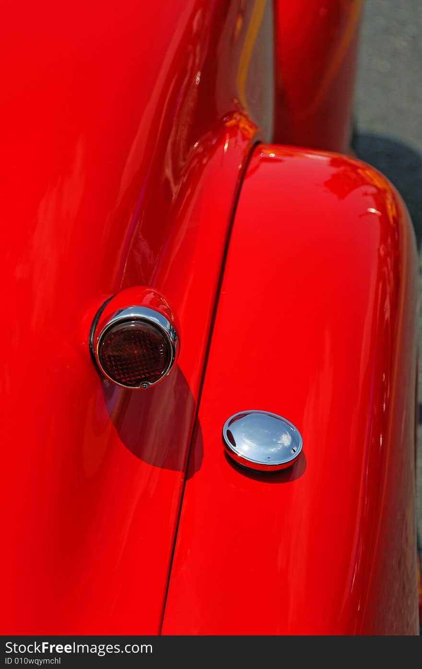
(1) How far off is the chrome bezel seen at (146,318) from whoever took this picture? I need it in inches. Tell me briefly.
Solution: Around 37.9in.
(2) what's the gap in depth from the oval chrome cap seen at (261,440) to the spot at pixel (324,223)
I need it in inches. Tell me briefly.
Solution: Something like 8.2in.
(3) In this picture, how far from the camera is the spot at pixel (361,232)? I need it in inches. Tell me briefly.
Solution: Approximately 48.6in.
